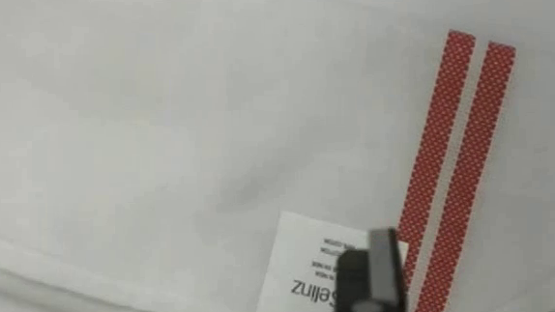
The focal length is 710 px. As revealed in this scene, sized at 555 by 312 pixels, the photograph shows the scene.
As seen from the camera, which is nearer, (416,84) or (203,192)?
(416,84)

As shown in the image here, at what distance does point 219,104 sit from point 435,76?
3.39 inches

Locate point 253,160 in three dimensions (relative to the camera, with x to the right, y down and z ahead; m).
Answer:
(-0.009, 0.002, 0.286)

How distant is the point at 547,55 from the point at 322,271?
0.389 ft

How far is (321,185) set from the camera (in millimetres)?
277

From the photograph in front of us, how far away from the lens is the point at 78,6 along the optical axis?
306 mm

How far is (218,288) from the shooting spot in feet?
0.967

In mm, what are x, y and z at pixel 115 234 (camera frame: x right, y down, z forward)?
(-67, 33, 307)

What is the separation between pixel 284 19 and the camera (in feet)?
0.917

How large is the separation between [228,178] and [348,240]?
0.055m

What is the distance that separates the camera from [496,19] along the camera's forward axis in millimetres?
256

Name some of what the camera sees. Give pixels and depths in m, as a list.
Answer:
- white label [305,272]: 0.282 m

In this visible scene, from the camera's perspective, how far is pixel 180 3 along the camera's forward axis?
0.292 m

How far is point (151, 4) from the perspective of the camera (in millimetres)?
296

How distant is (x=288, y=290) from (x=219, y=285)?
0.030m

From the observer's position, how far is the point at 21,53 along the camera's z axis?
314 mm

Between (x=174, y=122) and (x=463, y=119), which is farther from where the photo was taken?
(x=174, y=122)

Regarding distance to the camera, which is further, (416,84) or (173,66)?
(173,66)
